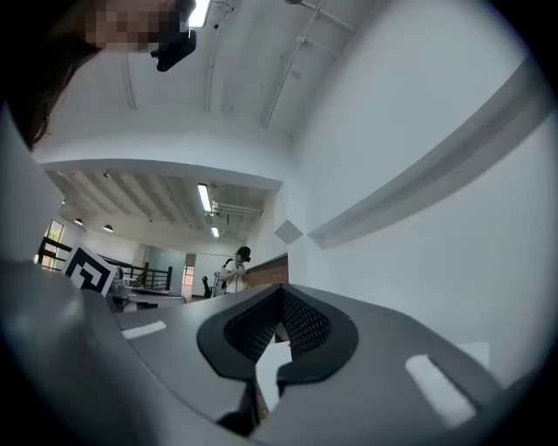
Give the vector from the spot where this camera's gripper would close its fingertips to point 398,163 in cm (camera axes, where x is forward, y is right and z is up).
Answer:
(33.3, 52.6, 30.8)

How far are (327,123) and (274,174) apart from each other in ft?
2.366

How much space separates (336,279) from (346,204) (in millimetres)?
571

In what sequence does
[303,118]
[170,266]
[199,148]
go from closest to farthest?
[199,148], [303,118], [170,266]

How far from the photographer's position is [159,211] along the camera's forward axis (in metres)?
3.795

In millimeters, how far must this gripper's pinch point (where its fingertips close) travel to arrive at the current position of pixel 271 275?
2390

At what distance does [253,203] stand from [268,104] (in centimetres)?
230.9

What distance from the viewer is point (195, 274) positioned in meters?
4.452

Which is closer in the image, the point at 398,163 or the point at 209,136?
the point at 398,163

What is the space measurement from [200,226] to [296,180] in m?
5.108

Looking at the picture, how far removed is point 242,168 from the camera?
1.269 meters

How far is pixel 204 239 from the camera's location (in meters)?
5.081

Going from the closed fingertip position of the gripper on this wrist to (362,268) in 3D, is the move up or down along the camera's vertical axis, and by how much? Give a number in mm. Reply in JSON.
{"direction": "down", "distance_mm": 248}

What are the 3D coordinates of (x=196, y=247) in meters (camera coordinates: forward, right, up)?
(4.870, -3.473, -1.113)

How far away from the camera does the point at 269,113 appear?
144.3 cm

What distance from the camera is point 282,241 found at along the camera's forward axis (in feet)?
5.685

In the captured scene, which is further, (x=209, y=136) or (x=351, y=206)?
(x=209, y=136)

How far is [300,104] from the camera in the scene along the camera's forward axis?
1.338m

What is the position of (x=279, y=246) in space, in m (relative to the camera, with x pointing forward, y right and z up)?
(1.785, -0.014, -0.357)

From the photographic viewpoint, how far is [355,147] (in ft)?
2.242

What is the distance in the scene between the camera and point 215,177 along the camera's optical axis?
129.4 centimetres

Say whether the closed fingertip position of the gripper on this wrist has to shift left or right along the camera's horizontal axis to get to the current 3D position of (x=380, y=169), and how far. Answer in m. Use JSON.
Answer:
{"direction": "right", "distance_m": 0.493}

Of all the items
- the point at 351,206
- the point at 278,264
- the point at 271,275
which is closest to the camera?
the point at 351,206

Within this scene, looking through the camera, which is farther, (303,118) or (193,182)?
(193,182)

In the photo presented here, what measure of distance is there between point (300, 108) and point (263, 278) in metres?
3.093

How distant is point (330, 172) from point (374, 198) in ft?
1.287

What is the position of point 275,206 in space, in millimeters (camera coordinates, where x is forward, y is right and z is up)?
(1501, -62, 163)
